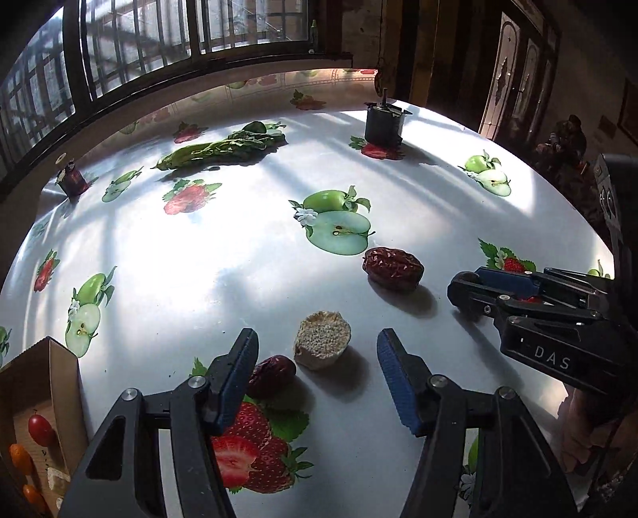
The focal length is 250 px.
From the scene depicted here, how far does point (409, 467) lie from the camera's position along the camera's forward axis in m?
0.098

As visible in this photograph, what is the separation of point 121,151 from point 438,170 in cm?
61.8

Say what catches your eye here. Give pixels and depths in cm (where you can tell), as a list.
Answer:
- cardboard box [60,383]
- small date [272,375]: 11.9 cm
- tan chunk [322,340]: 12.9 cm
- red tomato [40,429]

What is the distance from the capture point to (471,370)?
13.3 centimetres

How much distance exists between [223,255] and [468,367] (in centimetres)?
20.7

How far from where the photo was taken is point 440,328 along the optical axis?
0.505 feet

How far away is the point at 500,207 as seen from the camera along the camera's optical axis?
0.246 metres

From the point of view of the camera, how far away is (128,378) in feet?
0.408

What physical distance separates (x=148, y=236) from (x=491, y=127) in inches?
122.78

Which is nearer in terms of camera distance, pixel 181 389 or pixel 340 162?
pixel 181 389

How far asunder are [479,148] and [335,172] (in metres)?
0.259

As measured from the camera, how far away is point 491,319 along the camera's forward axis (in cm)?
15.6

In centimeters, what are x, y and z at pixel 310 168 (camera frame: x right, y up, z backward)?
(-0.9, 12.1, -27.9)

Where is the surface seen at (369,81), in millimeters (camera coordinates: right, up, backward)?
(131, 473, -476)

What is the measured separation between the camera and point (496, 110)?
1.702 meters

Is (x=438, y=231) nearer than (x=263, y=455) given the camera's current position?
No

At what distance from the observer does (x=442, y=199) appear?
9.69 inches

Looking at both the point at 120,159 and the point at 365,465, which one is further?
the point at 120,159
